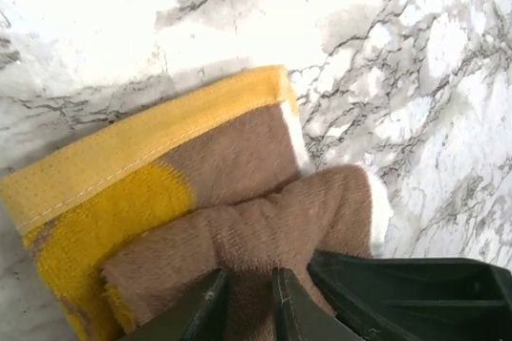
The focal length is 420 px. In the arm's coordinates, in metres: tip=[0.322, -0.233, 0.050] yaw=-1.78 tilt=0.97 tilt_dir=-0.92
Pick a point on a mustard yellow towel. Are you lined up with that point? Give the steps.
Mustard yellow towel: pixel (207, 150)
Going straight down, the gripper lands at: (243, 274)
Gap right in the picture ≈ 0.002 m
Gap up in the picture ≈ 0.044 m
Picture right, in the arm's axes = (cos(yaw), sin(yaw)) = (cos(-1.78), sin(-1.78)) = (-0.208, -0.978)
Picture up, in the arm's axes = (-sin(yaw), cos(yaw)) = (0.978, -0.208)
Move = gap right * picture right + gap up * picture up = 0.002 * (-0.208, -0.978) + 0.044 * (0.978, -0.208) = (0.043, -0.011) m
Goal = tip + move = (0.322, -0.233) + (0.043, -0.011) = (0.365, -0.244) m
Distance to move = sqrt(0.043^2 + (-0.011)^2) = 0.044 m
Lined up (within 0.02 m)? 0.044 >= 0.02, so no
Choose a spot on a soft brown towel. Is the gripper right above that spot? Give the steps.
Soft brown towel: pixel (249, 238)
Going straight down, the gripper lands at: (243, 274)
Gap right in the picture ≈ 0.006 m
Gap up in the picture ≈ 0.012 m
Picture right, in the arm's axes = (cos(yaw), sin(yaw)) = (cos(-1.78), sin(-1.78)) = (-0.208, -0.978)
Picture up, in the arm's axes = (-sin(yaw), cos(yaw)) = (0.978, -0.208)
Move = gap right * picture right + gap up * picture up = 0.006 * (-0.208, -0.978) + 0.012 * (0.978, -0.208) = (0.010, -0.008) m
Goal = tip + move = (0.322, -0.233) + (0.010, -0.008) = (0.332, -0.241) m
Distance to move = sqrt(0.010^2 + (-0.008)^2) = 0.013 m
Lined up (within 0.02 m)? 0.013 < 0.02, so yes
